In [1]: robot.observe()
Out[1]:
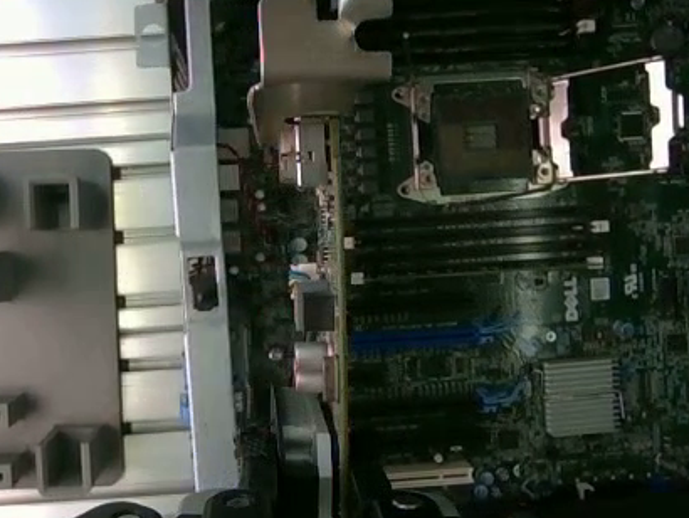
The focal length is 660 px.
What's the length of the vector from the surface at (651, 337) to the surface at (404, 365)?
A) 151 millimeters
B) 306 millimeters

A

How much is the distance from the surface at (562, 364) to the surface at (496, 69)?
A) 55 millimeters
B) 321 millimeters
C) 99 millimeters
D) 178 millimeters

D

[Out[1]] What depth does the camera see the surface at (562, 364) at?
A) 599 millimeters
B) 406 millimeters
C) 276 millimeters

B

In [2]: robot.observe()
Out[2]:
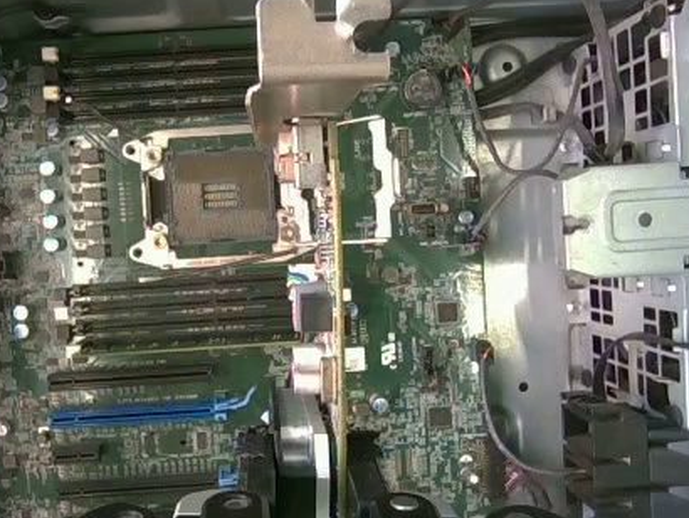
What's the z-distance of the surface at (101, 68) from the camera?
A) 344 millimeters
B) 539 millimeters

A

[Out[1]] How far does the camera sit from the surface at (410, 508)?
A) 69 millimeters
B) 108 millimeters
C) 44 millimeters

B

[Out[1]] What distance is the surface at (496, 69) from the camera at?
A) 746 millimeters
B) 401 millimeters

B

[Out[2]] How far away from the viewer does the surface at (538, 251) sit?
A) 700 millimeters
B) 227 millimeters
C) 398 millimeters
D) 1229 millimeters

C

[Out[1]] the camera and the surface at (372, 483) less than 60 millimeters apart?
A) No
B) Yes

A

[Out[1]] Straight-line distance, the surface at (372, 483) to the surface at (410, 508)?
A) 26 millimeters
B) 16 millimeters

B

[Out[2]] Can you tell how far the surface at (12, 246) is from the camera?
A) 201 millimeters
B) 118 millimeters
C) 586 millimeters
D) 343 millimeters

D

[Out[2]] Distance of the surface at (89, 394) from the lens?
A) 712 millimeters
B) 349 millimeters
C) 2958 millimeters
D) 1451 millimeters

B

